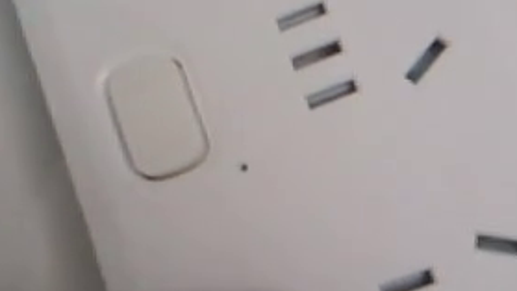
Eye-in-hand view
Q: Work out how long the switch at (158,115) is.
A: 19 mm
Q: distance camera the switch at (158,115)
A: 137 mm
